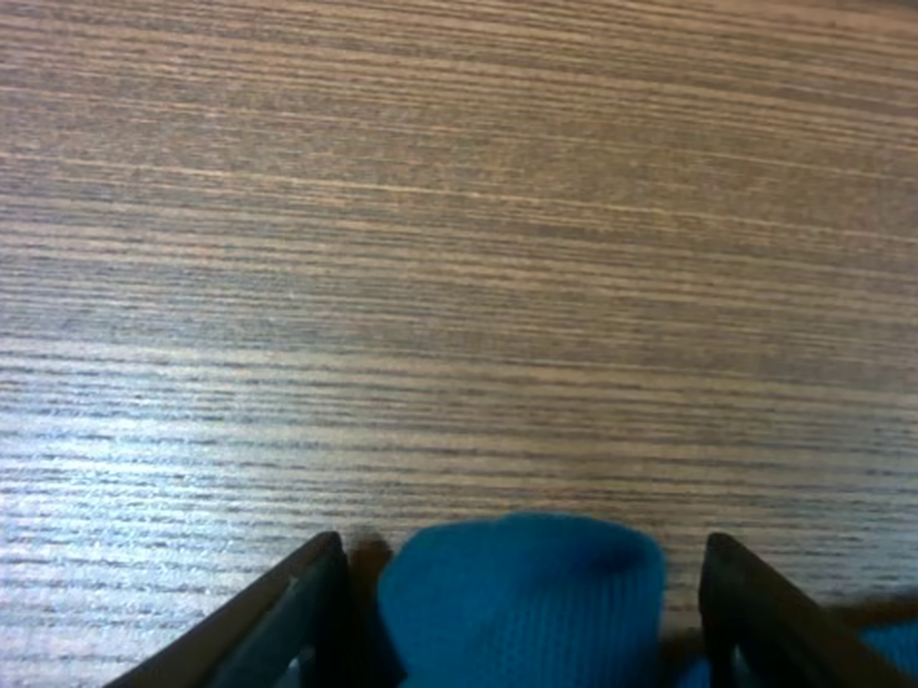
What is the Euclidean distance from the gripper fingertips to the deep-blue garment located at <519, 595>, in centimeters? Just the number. 0.9
